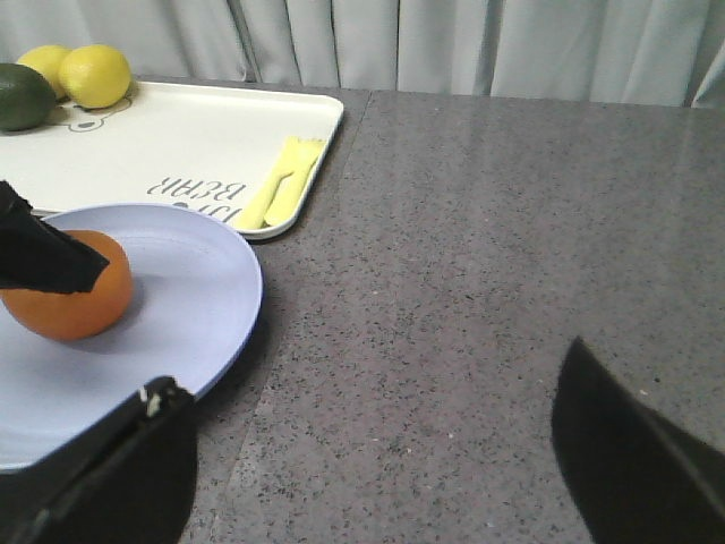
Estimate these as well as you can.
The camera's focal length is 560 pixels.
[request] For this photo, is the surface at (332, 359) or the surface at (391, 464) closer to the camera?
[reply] The surface at (391, 464).
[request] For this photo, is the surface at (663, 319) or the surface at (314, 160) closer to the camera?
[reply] The surface at (663, 319).
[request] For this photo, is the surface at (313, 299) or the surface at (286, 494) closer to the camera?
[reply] The surface at (286, 494).
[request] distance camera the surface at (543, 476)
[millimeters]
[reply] 295 millimeters.
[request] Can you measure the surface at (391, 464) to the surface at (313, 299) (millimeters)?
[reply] 138 millimeters.
